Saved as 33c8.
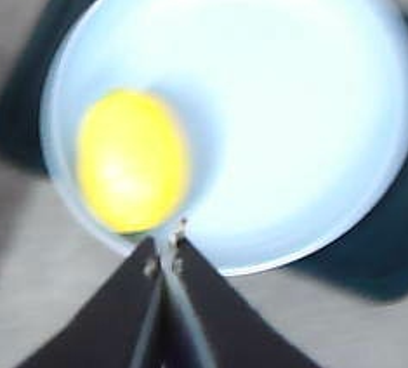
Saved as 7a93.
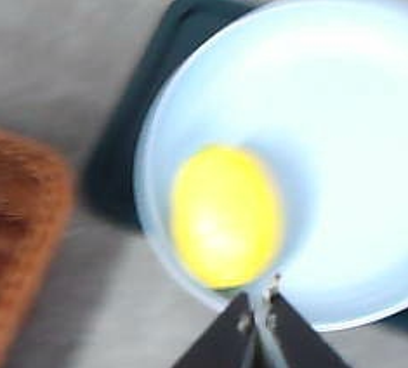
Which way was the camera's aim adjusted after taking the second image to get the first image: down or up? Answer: down
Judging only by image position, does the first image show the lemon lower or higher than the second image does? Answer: higher
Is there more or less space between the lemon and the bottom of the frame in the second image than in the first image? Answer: less
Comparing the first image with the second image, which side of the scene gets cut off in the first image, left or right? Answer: left
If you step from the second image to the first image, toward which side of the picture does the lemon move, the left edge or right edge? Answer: left edge
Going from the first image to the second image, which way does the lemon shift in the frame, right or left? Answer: right
